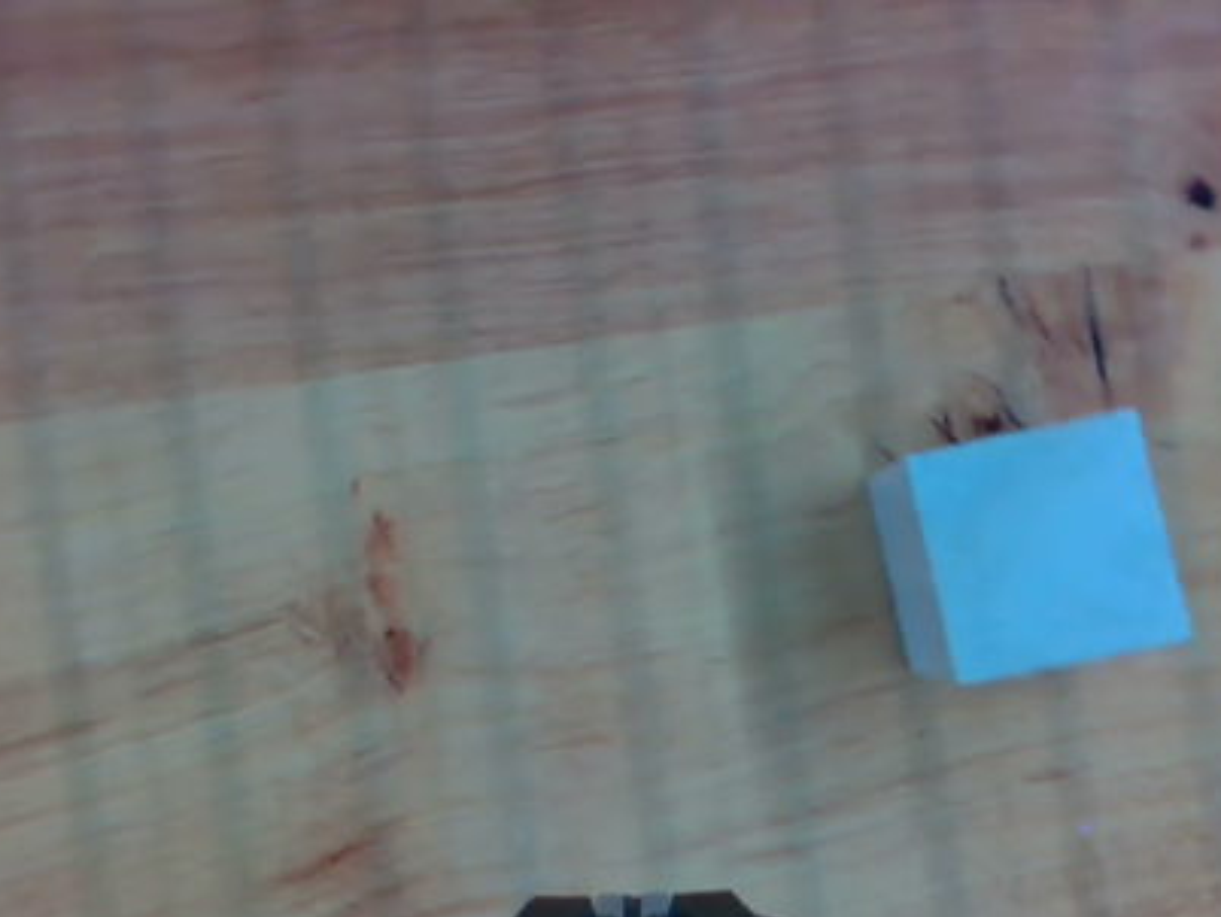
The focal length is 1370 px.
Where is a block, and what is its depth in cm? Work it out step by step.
Position in the image: (1019, 520)
Endpoints: (892, 583), (1162, 523)
Size in the image = sqrt((1162 - 892)^2 + (583 - 523)^2) = 277 px
Real size ≈ 7.2 cm
Depth = focal length * real size / size in the image = 1370 * 7.2 / 277 = 35.6 cm
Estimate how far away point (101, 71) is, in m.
0.40
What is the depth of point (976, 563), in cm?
33.8
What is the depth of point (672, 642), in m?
0.40
